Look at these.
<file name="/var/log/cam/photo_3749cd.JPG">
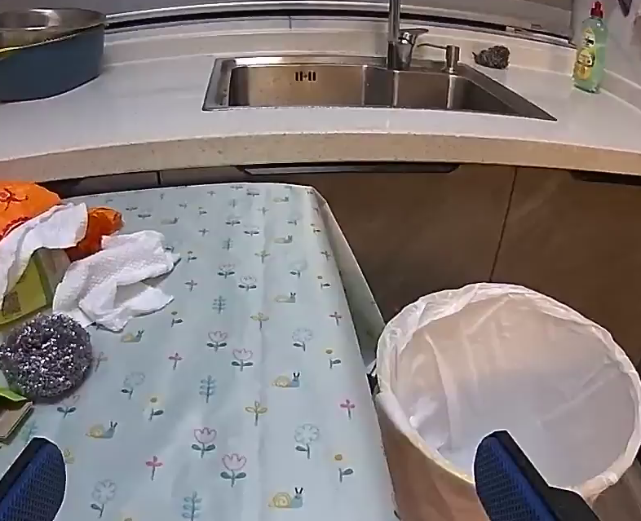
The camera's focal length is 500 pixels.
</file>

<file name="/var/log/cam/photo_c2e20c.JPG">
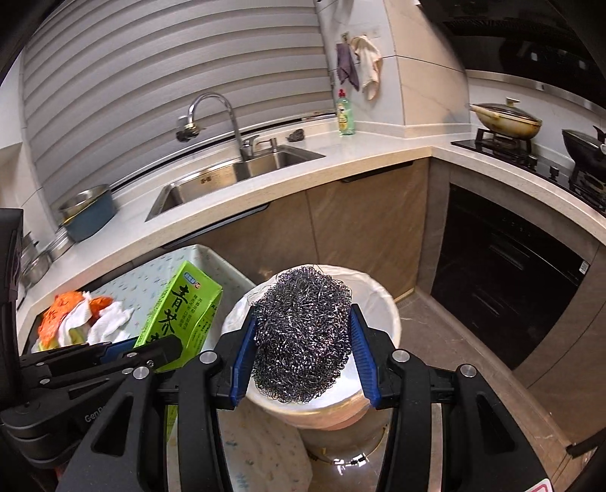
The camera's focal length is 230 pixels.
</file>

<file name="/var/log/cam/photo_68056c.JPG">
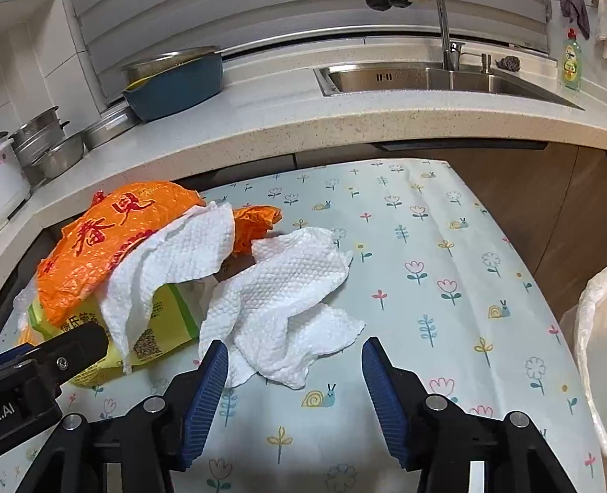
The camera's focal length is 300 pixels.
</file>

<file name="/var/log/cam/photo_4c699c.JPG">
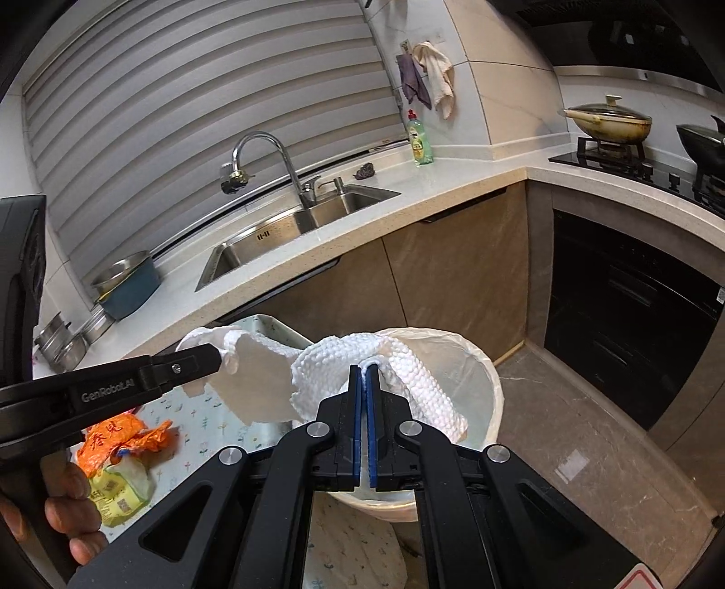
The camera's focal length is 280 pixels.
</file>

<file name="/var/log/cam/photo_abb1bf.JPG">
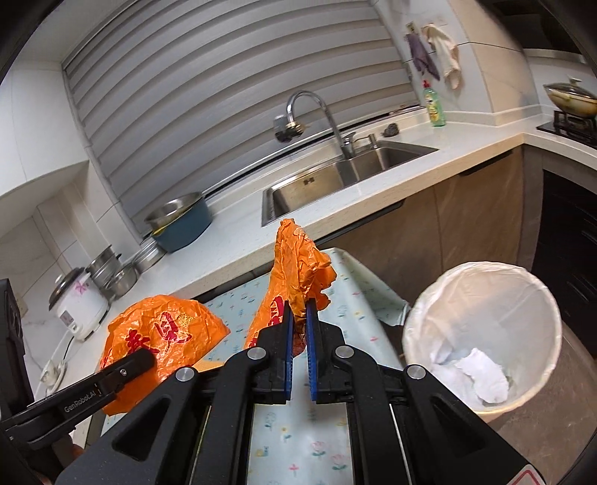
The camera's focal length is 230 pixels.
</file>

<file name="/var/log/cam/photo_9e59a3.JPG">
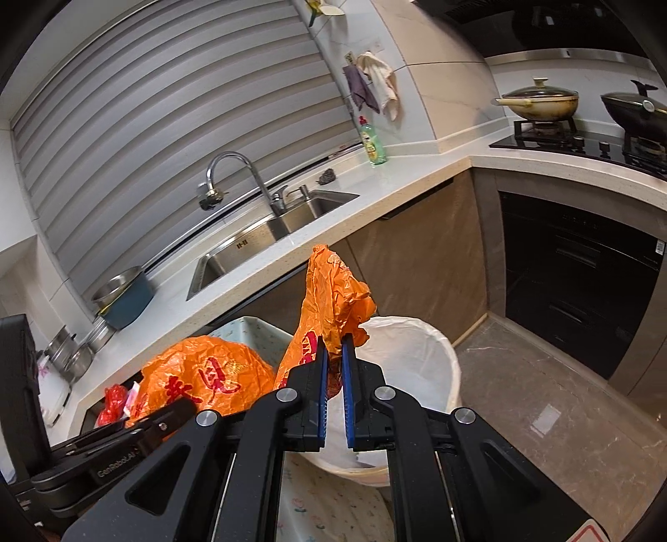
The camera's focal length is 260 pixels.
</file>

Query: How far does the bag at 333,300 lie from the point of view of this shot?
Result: I'd estimate 11.8 centimeters.
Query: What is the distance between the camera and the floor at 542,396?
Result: Estimated at 68.0 centimeters.
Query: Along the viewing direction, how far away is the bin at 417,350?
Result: It's roughly 39.8 centimeters from the lens.
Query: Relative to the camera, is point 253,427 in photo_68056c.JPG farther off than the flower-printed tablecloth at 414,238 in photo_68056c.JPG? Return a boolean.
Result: false
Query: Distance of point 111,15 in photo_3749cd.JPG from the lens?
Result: Its depth is about 102.8 centimeters.
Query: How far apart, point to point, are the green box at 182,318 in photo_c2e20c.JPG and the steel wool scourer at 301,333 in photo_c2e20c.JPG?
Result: Looks like 10.3 centimeters.
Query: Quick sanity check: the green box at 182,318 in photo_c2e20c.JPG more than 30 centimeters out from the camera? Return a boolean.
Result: false
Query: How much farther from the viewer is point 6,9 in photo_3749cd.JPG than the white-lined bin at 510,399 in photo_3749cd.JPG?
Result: Looks like 41.7 centimeters.
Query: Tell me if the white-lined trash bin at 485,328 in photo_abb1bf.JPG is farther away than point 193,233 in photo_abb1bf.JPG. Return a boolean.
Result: false
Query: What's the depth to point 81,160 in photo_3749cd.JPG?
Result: 59.3 centimeters from the camera.
